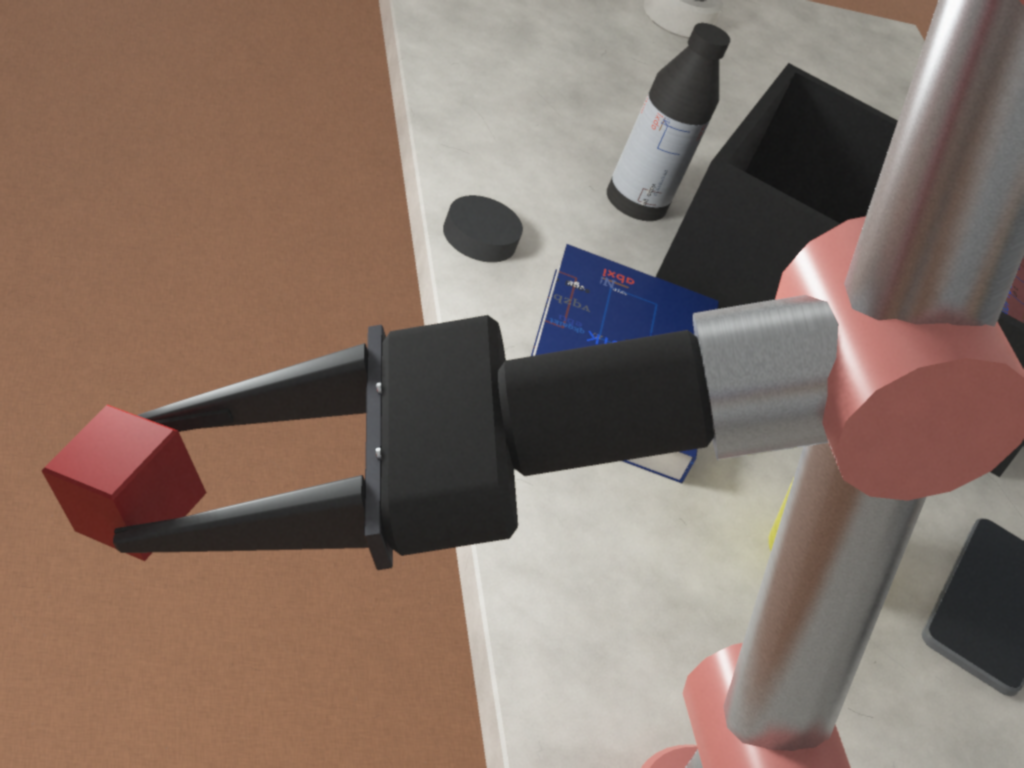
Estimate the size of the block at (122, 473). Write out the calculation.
True span ~ 5.2 cm
Opposite edges: (62, 507), (182, 440)
Span in the image = sqrt((182 - 62)**2 + (507 - 440)**2) = 137 px
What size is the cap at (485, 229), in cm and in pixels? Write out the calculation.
True span ~ 5.6 cm
Opposite edges: (447, 214), (517, 242)
Span in the image = sqrt((517 - 447)**2 + (242 - 214)**2) = 75 px
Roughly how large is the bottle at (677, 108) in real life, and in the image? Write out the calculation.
True span ~ 16.8 cm
Opposite edges: (629, 216), (715, 26)
Span in the image = sqrt((715 - 629)**2 + (216 - 26)**2) = 209 px
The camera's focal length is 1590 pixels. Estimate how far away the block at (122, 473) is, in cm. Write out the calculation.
Depth = focal length * true span / span in the image = 1590 * 5.2 / 137 = 60.4 cm
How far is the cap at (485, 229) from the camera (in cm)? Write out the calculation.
Depth = focal length * true span / span in the image = 1590 * 5.6 / 75 = 118.7 cm
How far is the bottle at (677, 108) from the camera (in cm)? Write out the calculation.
Depth = focal length * true span / span in the image = 1590 * 16.8 / 209 = 127.8 cm
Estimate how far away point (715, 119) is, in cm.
145.3
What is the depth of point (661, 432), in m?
0.562
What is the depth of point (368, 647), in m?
1.690
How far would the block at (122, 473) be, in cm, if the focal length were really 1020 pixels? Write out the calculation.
Depth = focal length * true span / span in the image = 1020 * 5.2 / 137 = 38.7 cm
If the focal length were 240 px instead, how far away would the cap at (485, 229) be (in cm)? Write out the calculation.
Depth = focal length * true span / span in the image = 240 * 5.6 / 75 = 17.9 cm
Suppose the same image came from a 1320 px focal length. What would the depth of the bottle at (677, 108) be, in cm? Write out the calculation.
Depth = focal length * true span / span in the image = 1320 * 16.8 / 209 = 106.1 cm
